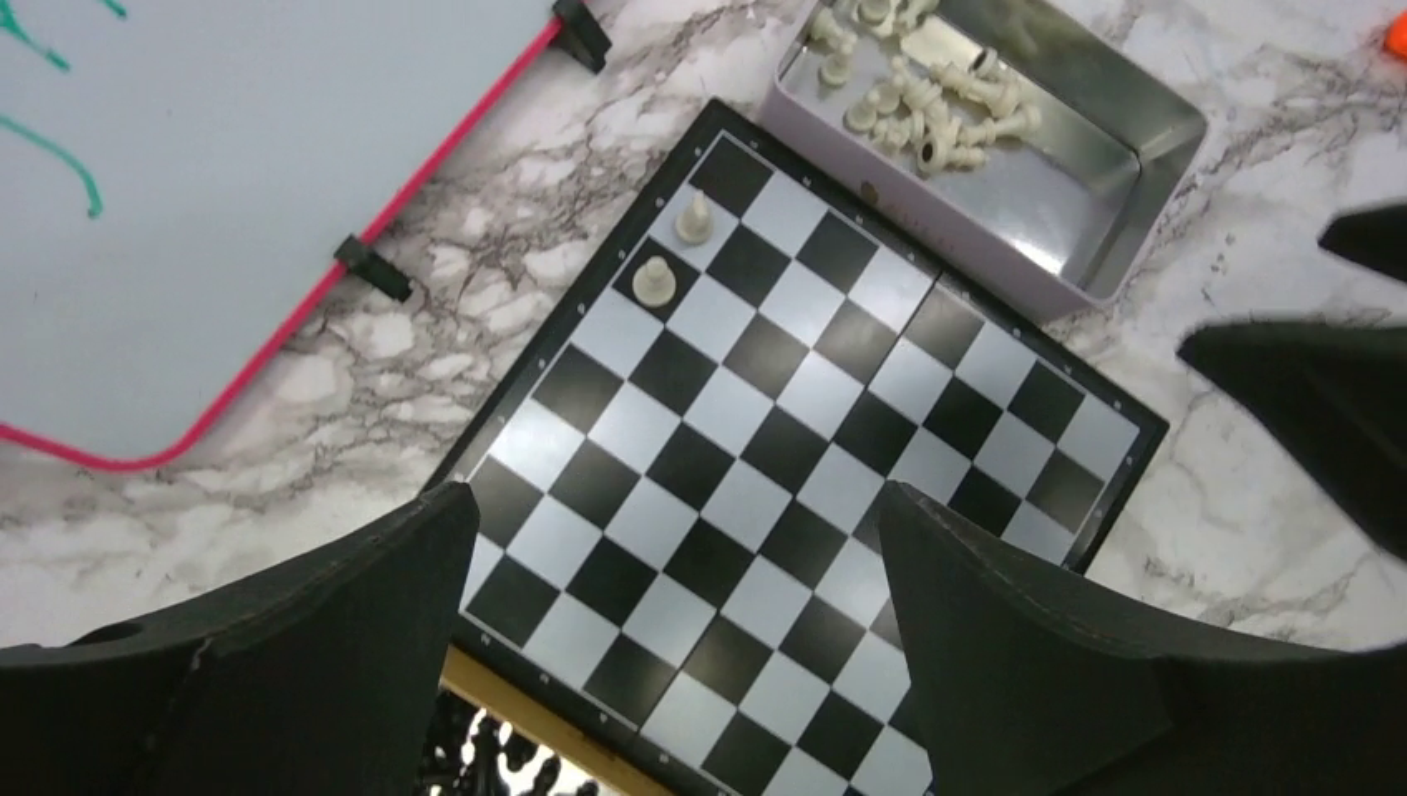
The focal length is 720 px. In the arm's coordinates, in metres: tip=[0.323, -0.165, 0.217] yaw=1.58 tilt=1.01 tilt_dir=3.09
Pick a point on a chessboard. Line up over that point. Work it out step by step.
Chessboard: at (701, 422)
Spot straight below the gripper: (649, 500)
Gap right in the picture ~ 0.024 m
Gap up in the picture ~ 0.036 m
Picture right, in the arm's axes = (cos(yaw), sin(yaw)) = (cos(1.58), sin(1.58)) = (-0.009, 1.000)
Picture up, in the arm's axes = (-sin(yaw), cos(yaw)) = (-1.000, -0.009)
Move = gap right * picture right + gap up * picture up = 0.024 * (-0.009, 1.000) + 0.036 * (-1.000, -0.009) = (-0.036, 0.024) m
Target = tip + move = (0.323, -0.165) + (-0.036, 0.024) = (0.287, -0.141) m
Distance to move = sqrt((-0.036)**2 + 0.024**2) = 0.043 m
Lined up to begin with (within 0.02 m)? 0.043 >= 0.02, so no
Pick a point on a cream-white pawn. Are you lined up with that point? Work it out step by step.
Cream-white pawn: at (1017, 125)
Spot straight below the gripper: (649, 500)
Gap right in the picture ~ 0.187 m
Gap up in the picture ~ 0.191 m
Picture right, in the arm's axes = (cos(yaw), sin(yaw)) = (cos(1.58), sin(1.58)) = (-0.009, 1.000)
Picture up, in the arm's axes = (-sin(yaw), cos(yaw)) = (-1.000, -0.009)
Move = gap right * picture right + gap up * picture up = 0.187 * (-0.009, 1.000) + 0.191 * (-1.000, -0.009) = (-0.193, 0.185) m
Target = tip + move = (0.323, -0.165) + (-0.193, 0.185) = (0.130, 0.020) m
Distance to move = sqrt((-0.193)**2 + 0.185**2) = 0.267 m
Lined up (within 0.02 m)? 0.267 >= 0.02, so no
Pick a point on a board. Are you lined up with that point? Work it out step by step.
Board: at (221, 128)
Spot straight below the gripper: (649, 500)
Gap right in the picture ~ -0.163 m
Gap up in the picture ~ 0.138 m
Picture right, in the arm's axes = (cos(yaw), sin(yaw)) = (cos(1.58), sin(1.58)) = (-0.009, 1.000)
Picture up, in the arm's axes = (-sin(yaw), cos(yaw)) = (-1.000, -0.009)
Move = gap right * picture right + gap up * picture up = -0.163 * (-0.009, 1.000) + 0.138 * (-1.000, -0.009) = (-0.137, -0.164) m
Target = tip + move = (0.323, -0.165) + (-0.137, -0.164) = (0.186, -0.329) m
Distance to move = sqrt((-0.137)**2 + (-0.164)**2) = 0.214 m
Lined up (within 0.02 m)? 0.214 >= 0.02, so no
